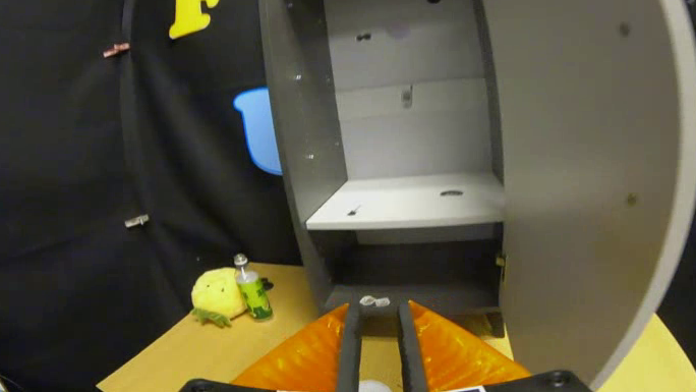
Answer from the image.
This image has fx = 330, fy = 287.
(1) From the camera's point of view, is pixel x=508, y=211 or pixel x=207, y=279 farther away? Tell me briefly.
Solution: Pixel x=207, y=279, I'd say.
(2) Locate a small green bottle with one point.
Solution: x=252, y=290
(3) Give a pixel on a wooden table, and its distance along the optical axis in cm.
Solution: x=174, y=371, 57.1 cm
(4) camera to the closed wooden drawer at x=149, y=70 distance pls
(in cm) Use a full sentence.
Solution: I don't see any closed wooden drawer in this image.
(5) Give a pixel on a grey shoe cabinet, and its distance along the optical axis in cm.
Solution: x=295, y=122, 56.2 cm
